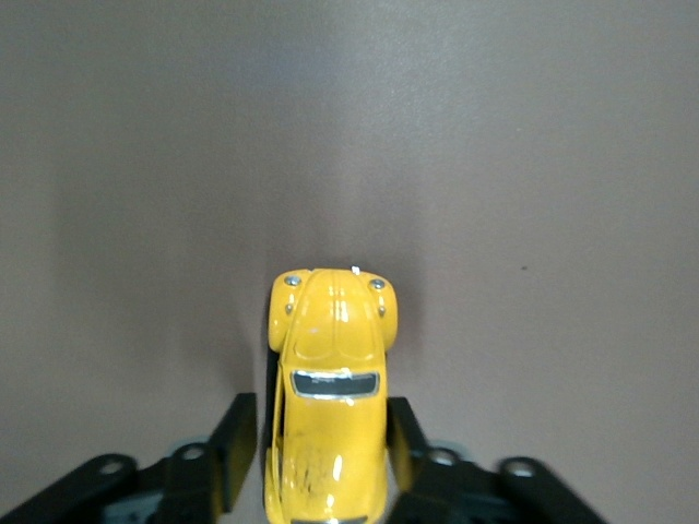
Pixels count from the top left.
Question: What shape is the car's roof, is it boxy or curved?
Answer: The roof is curved and rounded.

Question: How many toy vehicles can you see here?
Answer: There is one toy vehicle.

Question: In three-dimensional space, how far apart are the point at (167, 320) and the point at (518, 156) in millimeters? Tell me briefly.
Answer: Somewhere around 154 millimeters.

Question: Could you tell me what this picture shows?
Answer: A yellow toy car sits between the two black jaws of a gripper, above or on a plain grey surface.

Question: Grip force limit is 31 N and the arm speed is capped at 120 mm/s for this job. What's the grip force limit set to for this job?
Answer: 31 N

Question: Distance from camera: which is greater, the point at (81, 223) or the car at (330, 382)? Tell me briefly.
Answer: The point at (81, 223) is deeper.

